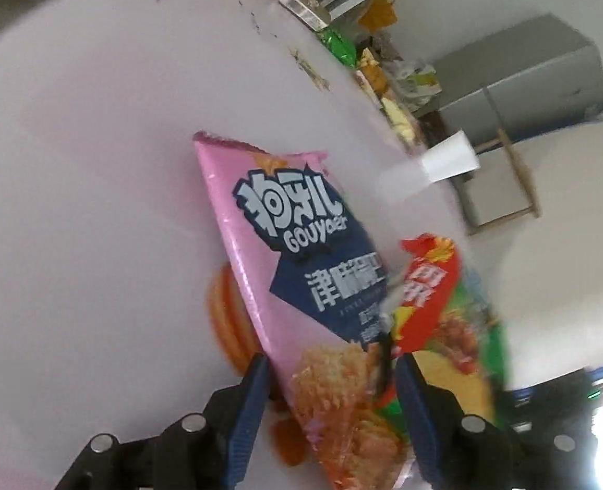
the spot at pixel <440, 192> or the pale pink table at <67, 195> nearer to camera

pale pink table at <67, 195>

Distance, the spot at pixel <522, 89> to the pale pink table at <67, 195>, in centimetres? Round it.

217

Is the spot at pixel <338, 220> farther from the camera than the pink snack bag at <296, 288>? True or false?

true

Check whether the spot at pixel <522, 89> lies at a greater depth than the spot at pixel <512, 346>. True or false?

true

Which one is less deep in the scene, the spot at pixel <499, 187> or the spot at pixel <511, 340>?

spot at pixel <511, 340>

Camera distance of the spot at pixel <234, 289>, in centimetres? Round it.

14

